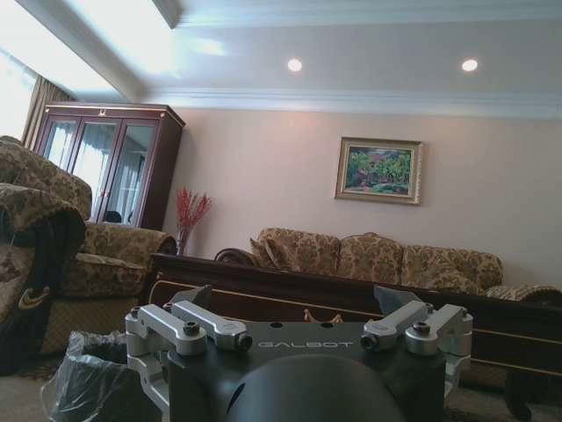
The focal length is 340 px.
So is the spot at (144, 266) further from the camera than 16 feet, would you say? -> Nope
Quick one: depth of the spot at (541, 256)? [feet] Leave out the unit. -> 9.6
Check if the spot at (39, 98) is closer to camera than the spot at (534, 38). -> Nope
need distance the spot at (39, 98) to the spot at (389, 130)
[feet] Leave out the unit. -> 12.8
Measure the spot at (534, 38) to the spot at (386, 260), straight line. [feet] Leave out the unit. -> 6.7
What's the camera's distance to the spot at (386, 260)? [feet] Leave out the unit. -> 9.5
